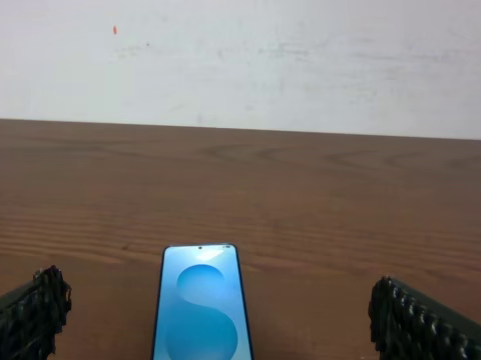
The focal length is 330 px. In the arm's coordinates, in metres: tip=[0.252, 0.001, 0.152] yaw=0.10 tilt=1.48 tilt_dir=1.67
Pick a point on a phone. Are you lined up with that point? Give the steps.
Phone: at (201, 330)
Spot straight below the gripper: below the image
Offset right in the image ≈ -0.008 m
Offset up in the image ≈ 0.092 m
Image right, in the arm's axes = (cos(yaw), sin(yaw)) = (cos(0.10), sin(0.10)) = (0.995, 0.100)
Image up, in the arm's axes = (-sin(yaw), cos(yaw)) = (-0.100, 0.995)
Move = offset right × image right + offset up × image up = -0.008 × (0.995, 0.100) + 0.092 × (-0.100, 0.995) = (-0.017, 0.091) m
New position = tip + move = (0.252, 0.001) + (-0.017, 0.091) = (0.235, 0.092) m
Distance to move = √((-0.017)² + 0.091²) = 0.093 m
Lined up (within 0.02 m)? 0.093 ≥ 0.02, so no
